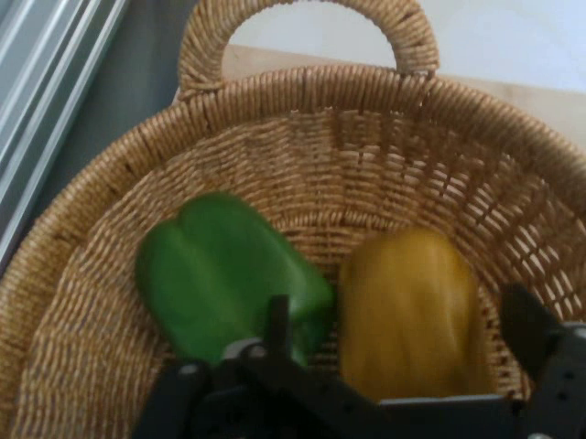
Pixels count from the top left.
Is it the case that the yellow-orange pepper seen at <412, 303> lies farther from the camera than the spot at pixel <549, 37>?
[A] No [B] Yes
-> A
Say how far the green pepper seen at <221, 265> is from the basket wall seen at <366, 137>.
[A] 6.1 cm [B] 3.9 cm [C] 9.5 cm
-> C
In this picture, how far from the camera is the basket wall seen at <366, 137>?
[A] 127.8 cm [B] 58.4 cm [C] 12.2 cm [D] 26.7 cm
-> D
what is distance of the green pepper seen at <221, 265> to the camera
[A] 23.1 cm [B] 43.3 cm [C] 81.2 cm
-> A
